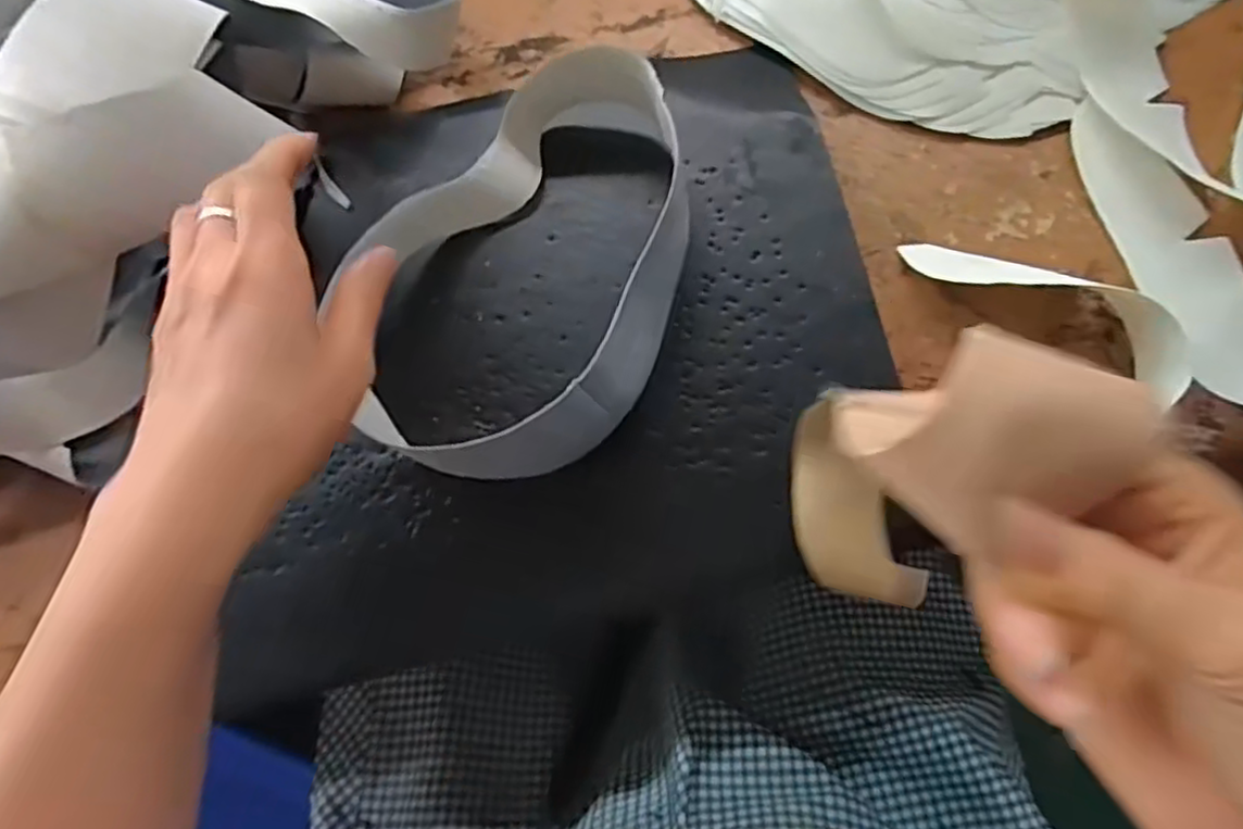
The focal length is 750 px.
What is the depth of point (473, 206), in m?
0.355
